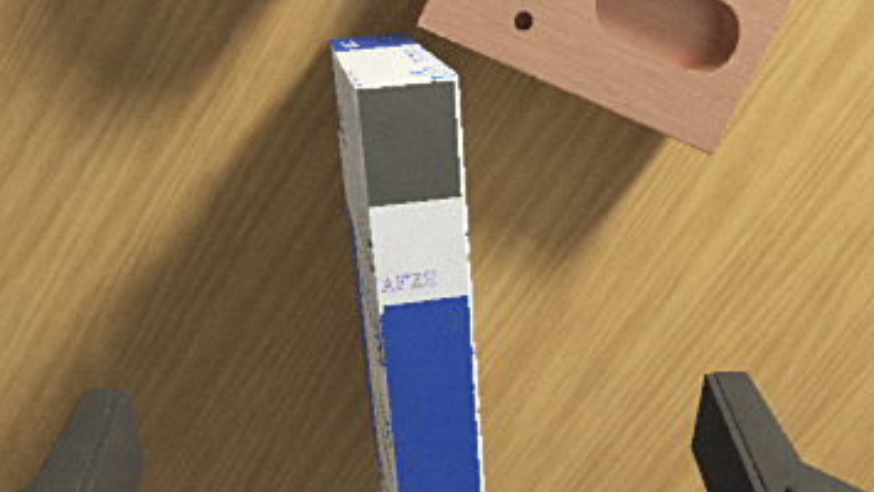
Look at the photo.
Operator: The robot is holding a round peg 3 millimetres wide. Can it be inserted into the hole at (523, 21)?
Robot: yep
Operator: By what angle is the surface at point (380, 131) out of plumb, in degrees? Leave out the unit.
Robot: 90
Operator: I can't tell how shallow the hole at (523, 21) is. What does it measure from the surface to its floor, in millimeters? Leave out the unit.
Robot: 8
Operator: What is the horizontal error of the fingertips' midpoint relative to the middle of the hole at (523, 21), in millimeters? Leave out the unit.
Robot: 76
